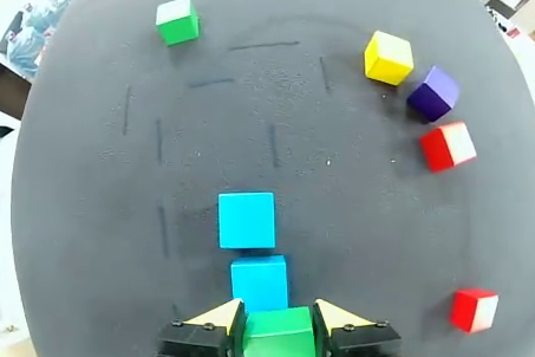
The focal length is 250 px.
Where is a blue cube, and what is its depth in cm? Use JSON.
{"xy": [247, 214], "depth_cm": 13.4}
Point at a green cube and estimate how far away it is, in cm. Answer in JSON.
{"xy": [279, 336], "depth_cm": 8.9}
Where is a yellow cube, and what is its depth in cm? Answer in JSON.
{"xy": [389, 60], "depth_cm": 14.5}
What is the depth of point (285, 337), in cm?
8.9
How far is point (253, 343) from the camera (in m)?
0.089
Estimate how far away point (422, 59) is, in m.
0.179
